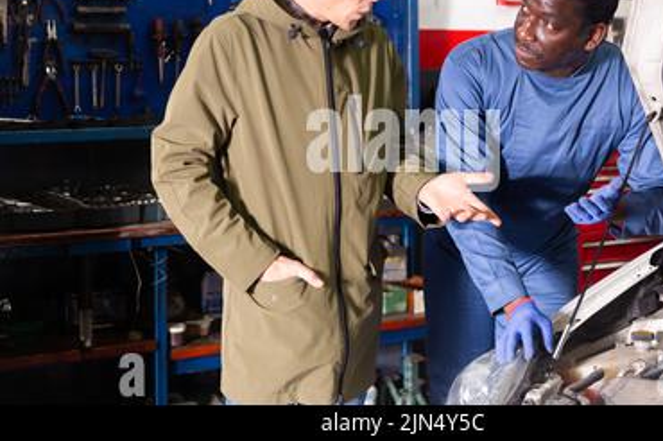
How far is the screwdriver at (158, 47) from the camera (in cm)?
278.9
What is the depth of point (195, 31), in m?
2.83
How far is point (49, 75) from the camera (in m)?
2.67
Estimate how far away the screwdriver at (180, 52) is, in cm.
280.9
